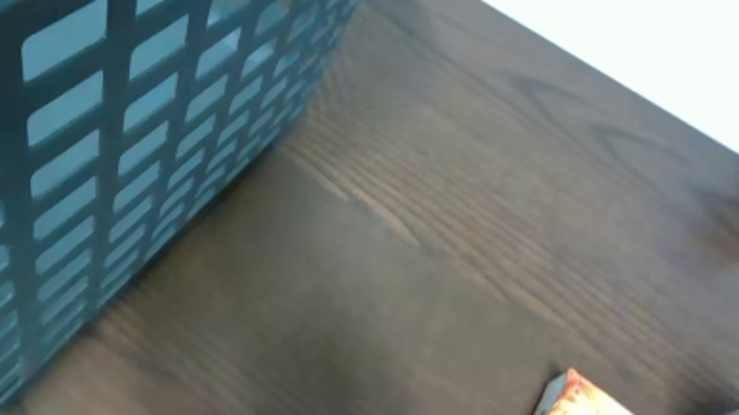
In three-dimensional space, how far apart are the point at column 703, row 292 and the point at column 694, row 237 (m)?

0.057 m or so.

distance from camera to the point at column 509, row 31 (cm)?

Roughly 64.4 cm.

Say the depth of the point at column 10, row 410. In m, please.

Around 0.286 m.

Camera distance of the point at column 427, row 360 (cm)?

Roughly 38.9 cm from the viewpoint.

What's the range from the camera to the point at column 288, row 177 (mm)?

Depth: 436 mm.

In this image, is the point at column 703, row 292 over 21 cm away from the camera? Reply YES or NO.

YES

